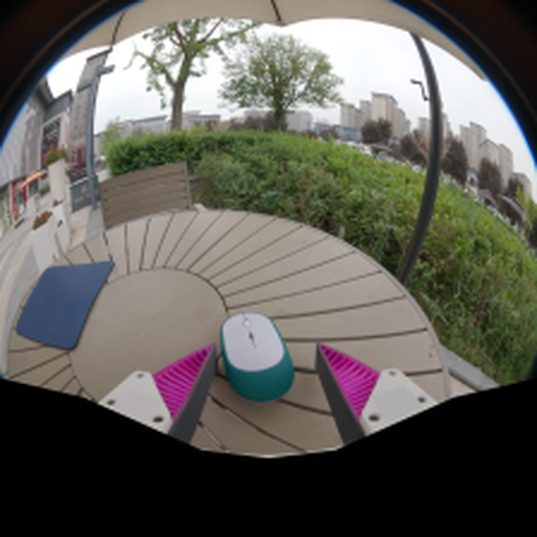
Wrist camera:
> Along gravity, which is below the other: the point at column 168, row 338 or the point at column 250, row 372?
point at column 168, row 338
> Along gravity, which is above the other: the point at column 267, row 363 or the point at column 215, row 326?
point at column 267, row 363
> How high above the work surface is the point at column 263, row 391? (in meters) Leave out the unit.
0.02
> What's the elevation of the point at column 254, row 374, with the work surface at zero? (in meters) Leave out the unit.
0.03
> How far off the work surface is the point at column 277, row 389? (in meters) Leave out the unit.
0.02
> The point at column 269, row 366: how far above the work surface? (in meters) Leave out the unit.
0.03
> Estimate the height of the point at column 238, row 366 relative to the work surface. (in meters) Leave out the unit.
0.03
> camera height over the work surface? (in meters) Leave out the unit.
0.19
